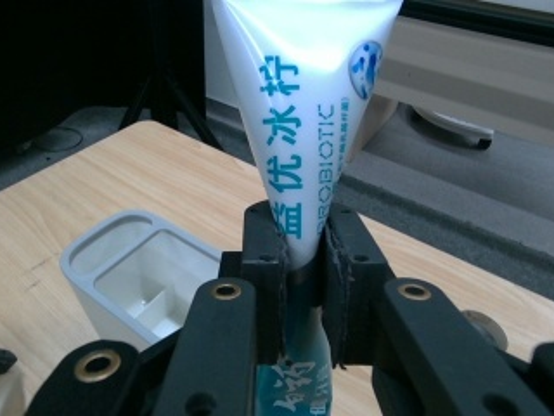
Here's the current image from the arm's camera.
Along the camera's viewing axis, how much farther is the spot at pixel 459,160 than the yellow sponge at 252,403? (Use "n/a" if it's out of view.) n/a
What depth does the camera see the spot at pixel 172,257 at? about 29.6 cm
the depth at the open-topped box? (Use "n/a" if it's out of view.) about 28.9 cm
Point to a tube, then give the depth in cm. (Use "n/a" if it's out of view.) 305,130, 7.6 cm
